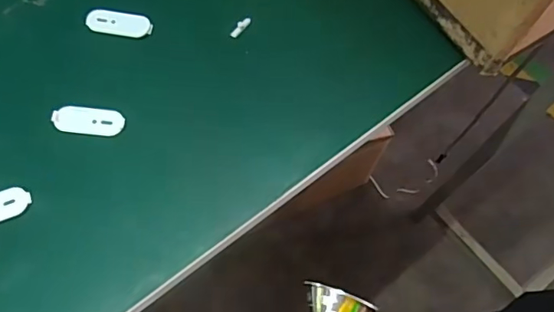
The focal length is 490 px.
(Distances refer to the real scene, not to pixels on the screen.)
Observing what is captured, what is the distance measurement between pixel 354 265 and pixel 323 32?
0.820 m

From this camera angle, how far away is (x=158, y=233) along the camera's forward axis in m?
0.322

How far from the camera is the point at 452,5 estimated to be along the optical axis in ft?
1.196

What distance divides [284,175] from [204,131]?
6.6cm

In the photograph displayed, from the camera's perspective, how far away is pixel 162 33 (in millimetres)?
378

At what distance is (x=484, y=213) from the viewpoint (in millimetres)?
1174

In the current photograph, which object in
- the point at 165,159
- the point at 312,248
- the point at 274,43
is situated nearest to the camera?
the point at 165,159

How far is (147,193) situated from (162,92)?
0.077 metres

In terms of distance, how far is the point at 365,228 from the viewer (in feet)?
3.716

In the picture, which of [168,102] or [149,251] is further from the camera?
[168,102]

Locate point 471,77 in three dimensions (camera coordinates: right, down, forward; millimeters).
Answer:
(455, -183, 1190)

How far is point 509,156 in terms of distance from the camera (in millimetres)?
1236

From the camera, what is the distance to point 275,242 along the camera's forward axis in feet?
3.573

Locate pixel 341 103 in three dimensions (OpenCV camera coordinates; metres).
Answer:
(0.046, -0.039, 0.366)

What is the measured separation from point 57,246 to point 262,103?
6.79 inches

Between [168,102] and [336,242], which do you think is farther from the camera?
[336,242]

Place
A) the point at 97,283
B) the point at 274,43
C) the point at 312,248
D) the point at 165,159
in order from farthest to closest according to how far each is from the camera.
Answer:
1. the point at 312,248
2. the point at 274,43
3. the point at 165,159
4. the point at 97,283

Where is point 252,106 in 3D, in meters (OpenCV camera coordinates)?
(-0.019, -0.036, 0.365)

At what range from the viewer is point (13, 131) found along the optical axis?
0.341 m

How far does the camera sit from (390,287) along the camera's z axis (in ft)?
3.485

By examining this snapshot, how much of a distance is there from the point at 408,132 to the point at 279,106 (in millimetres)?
883

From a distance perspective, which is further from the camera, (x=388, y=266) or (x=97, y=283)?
(x=388, y=266)

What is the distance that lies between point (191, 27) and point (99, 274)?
195 millimetres
